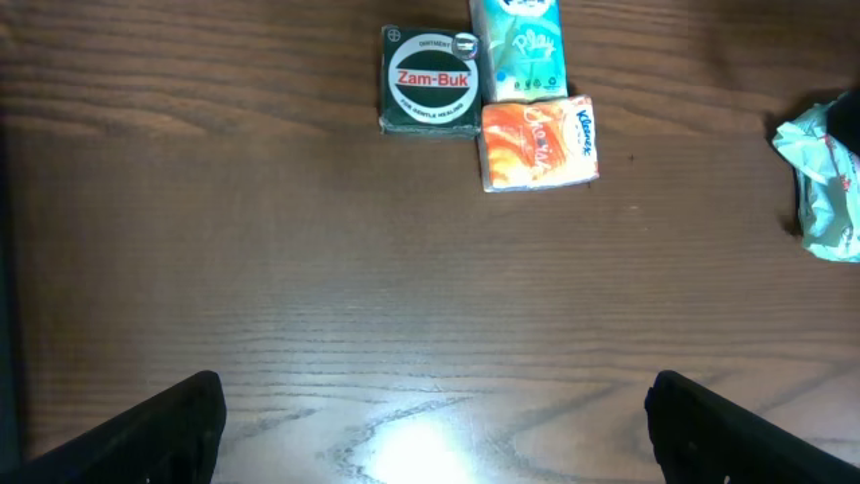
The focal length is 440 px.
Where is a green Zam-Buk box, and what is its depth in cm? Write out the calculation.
Position in the image: (432, 92)
Endpoints: (429, 135), (432, 30)
Apparent span = √((432 - 429)² + (135 - 30)²) = 105 px
Real span ≈ 6.5 cm
Distance = focal length × real span / apparent span = 440 × 6.5 / 105 = 27.2 cm
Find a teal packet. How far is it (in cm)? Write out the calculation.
Position in the image: (515, 24)
Endpoints: (481, 53), (562, 44)
Apparent span = √((562 - 481)² + (53 - 44)²) = 81 px
Real span ≈ 5.0 cm
Distance = focal length × real span / apparent span = 440 × 5.0 / 81 = 27.2 cm
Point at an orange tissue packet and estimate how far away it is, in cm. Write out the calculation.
Position in the image: (539, 140)
Endpoints: (480, 150), (595, 139)
Apparent span = √((595 - 480)² + (150 - 139)²) = 116 px
Real span ≈ 7.3 cm
Distance = focal length × real span / apparent span = 440 × 7.3 / 116 = 27.7 cm
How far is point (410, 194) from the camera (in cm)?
29.4
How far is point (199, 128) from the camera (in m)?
0.277
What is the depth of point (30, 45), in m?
0.264
